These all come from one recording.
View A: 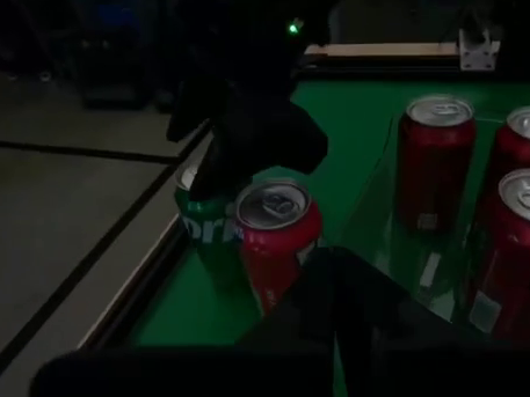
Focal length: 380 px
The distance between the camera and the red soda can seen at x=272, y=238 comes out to 25.2 cm.
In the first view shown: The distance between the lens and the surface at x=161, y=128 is 258.1 cm.
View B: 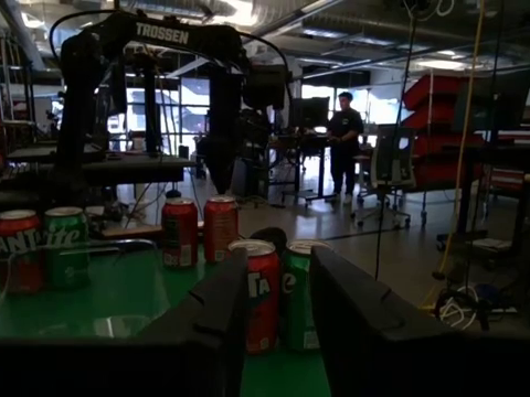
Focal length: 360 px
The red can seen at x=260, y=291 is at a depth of 39.5 cm.
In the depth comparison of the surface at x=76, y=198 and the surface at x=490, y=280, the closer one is the surface at x=76, y=198.
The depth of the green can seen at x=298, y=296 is 40.4 cm.
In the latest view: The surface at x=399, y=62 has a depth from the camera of 560.0 cm.
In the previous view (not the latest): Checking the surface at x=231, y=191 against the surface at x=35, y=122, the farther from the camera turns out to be the surface at x=35, y=122.
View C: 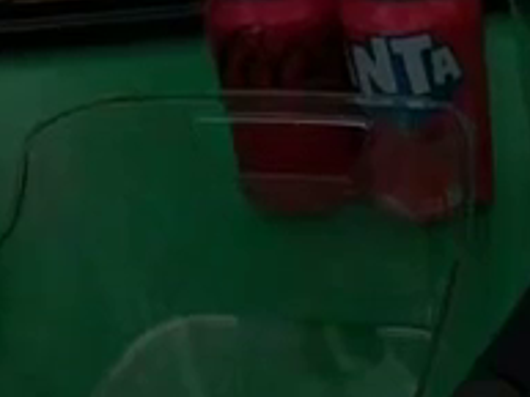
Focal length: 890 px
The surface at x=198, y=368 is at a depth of 39.7 cm.
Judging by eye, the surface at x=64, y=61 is 69.4 cm from the camera.
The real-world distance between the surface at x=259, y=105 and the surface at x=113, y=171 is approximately 14.8 cm.
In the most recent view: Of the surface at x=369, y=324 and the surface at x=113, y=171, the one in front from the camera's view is the surface at x=369, y=324.
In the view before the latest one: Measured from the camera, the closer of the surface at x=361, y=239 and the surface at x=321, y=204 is the surface at x=361, y=239.
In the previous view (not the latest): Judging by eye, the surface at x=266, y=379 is 37.6 cm from the camera.
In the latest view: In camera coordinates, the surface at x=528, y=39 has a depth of 58.8 cm.
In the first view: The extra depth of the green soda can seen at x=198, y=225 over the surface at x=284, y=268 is 4.1 cm.
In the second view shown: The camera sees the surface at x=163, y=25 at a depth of 59.3 cm.
